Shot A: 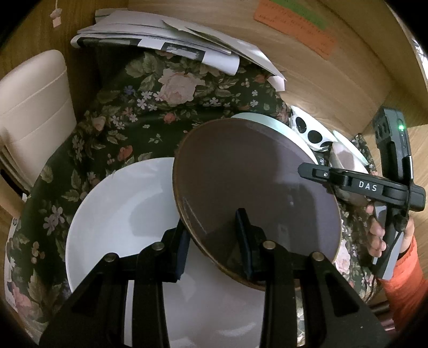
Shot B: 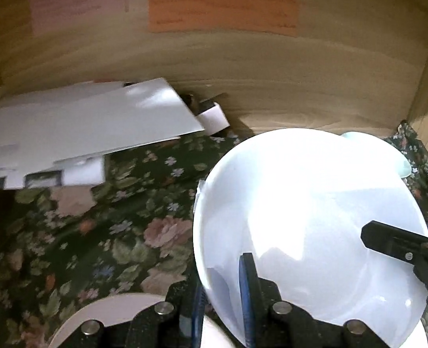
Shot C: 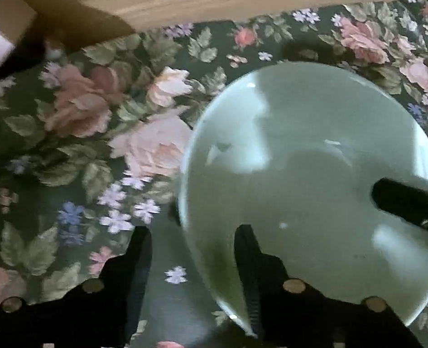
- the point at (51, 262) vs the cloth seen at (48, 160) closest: point at (51, 262)
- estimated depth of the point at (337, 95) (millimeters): 145
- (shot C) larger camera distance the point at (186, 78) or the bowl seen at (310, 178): point at (186, 78)
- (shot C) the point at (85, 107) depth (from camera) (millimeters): 156
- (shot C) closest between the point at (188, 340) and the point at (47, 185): point at (188, 340)
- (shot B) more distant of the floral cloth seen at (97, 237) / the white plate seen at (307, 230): floral cloth
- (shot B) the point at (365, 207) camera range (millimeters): 150
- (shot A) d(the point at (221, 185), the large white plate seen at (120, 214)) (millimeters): 92
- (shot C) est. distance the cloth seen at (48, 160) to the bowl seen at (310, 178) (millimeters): 166
